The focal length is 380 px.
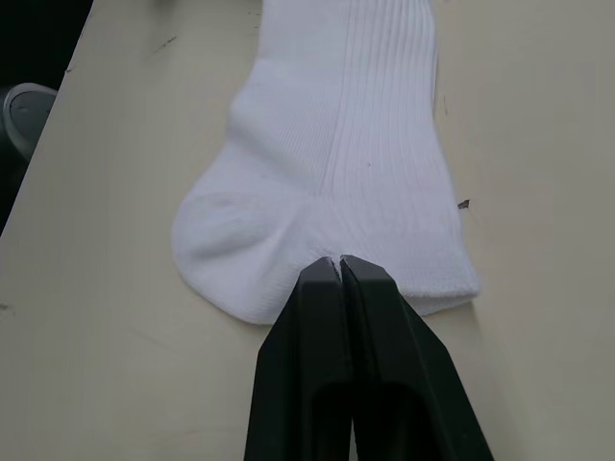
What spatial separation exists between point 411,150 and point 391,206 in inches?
1.06

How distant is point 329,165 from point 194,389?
7.9 cm

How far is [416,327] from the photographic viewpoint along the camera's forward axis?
6.8 cm

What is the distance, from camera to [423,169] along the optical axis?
0.413ft

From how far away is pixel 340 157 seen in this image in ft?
0.421

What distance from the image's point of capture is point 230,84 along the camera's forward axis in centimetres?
15.6

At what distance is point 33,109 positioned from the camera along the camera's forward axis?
0.285 m

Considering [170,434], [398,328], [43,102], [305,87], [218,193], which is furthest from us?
[43,102]

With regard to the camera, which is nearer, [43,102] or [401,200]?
[401,200]

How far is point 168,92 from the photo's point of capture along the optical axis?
0.156 metres

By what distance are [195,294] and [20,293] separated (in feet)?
0.190

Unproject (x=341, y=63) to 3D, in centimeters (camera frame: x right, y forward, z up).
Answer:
(1.4, 15.6, 6.9)

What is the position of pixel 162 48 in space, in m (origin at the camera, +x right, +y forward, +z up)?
(-0.066, 0.170, 0.083)

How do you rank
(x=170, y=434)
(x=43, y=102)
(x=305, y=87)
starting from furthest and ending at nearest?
(x=43, y=102)
(x=305, y=87)
(x=170, y=434)

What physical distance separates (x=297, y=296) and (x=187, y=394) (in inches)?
2.10

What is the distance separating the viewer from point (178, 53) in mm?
168

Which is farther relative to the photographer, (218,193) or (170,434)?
(218,193)

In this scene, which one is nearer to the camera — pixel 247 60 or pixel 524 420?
pixel 524 420

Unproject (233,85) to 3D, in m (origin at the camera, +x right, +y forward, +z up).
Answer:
(-0.030, 0.155, 0.060)

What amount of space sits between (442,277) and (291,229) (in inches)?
1.76

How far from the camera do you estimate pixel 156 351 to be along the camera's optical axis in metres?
0.107

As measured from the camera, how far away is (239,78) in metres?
0.157

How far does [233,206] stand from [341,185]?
3.5 centimetres
